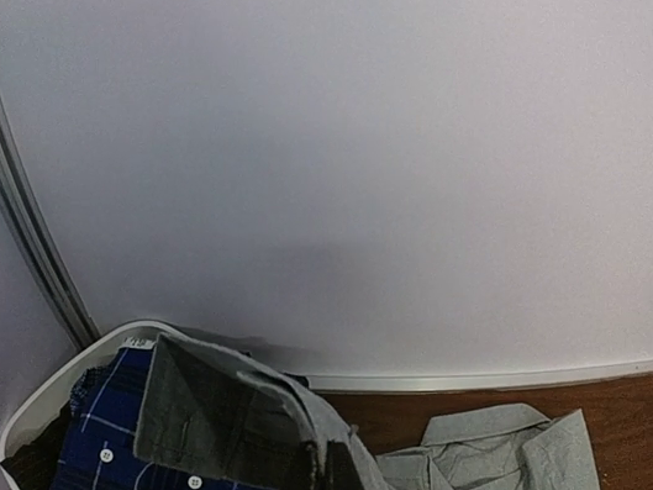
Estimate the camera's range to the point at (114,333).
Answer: 463 millimeters
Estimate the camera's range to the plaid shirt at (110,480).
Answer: 299 millimeters
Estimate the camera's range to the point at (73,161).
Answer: 359 millimeters
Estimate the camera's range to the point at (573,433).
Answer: 390 millimeters
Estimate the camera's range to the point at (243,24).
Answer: 285 millimeters
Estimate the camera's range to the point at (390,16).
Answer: 278 millimeters
